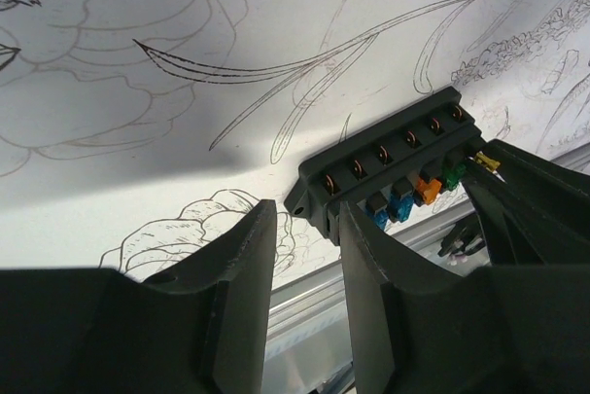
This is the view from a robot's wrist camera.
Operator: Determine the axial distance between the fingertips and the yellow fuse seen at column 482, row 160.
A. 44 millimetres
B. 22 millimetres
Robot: A
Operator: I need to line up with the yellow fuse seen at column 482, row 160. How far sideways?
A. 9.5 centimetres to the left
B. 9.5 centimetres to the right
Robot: B
